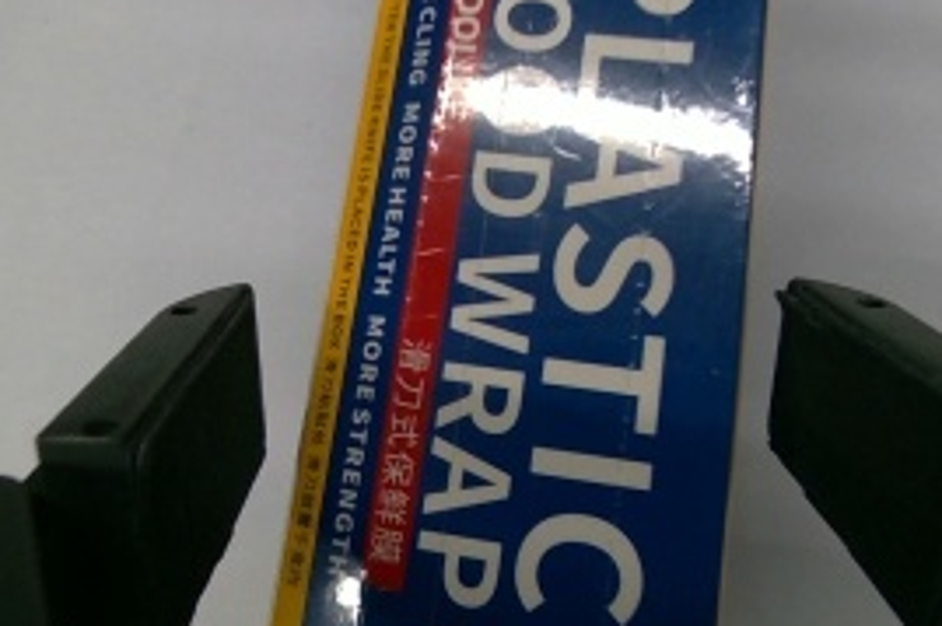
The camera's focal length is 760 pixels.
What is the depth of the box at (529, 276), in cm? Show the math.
Real size: about 4.9 cm
Edges: (336, 259), (741, 295)
Size in pixels = sqrt((741 - 336)^2 + (295 - 259)^2) = 407 px
Distance from the camera = focal length * real size / size in pixels = 760 * 4.9 / 407 = 9.1 cm
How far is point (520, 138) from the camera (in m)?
0.095
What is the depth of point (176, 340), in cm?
8.0
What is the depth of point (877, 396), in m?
0.075
